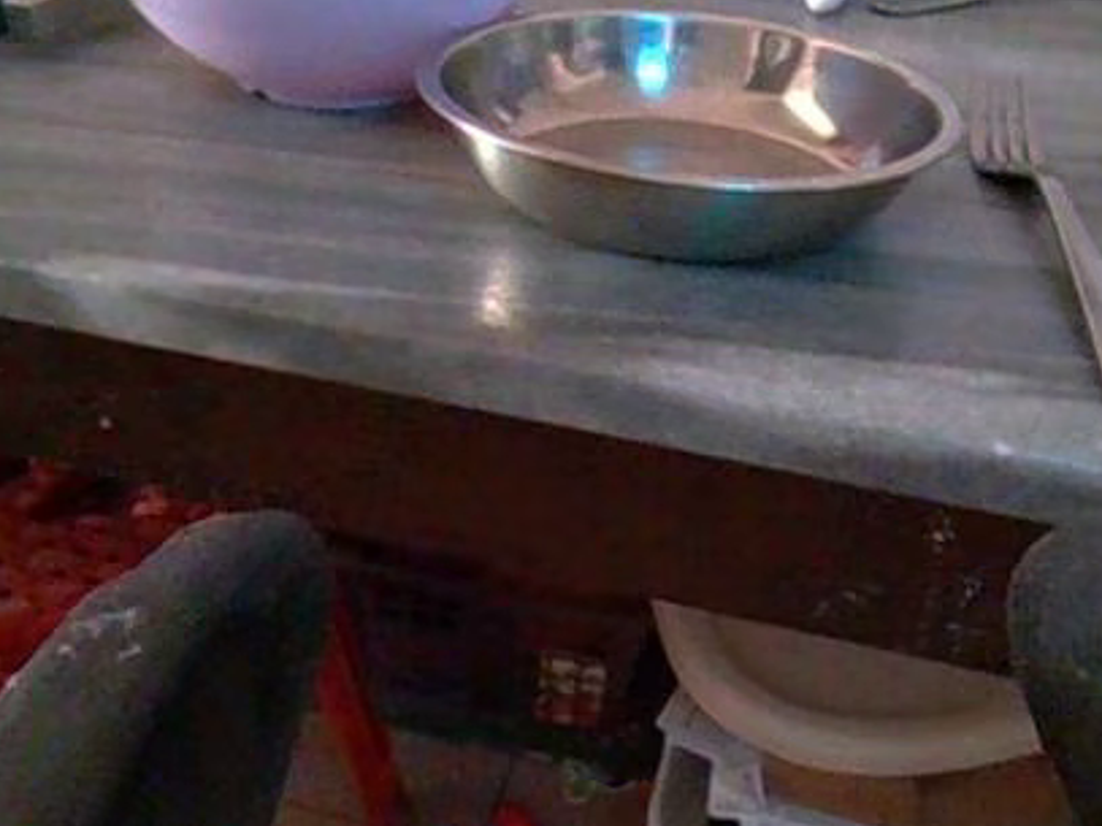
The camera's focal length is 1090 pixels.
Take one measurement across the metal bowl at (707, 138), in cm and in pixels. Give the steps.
Physical size ≈ 12.0 cm
Edge pixels: (442, 114), (938, 159)
Size in the image = √((938 − 442)² + (159 − 114)²) = 498 px
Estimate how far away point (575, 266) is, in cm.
26.6
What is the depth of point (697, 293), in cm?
25.9
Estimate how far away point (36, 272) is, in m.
0.253
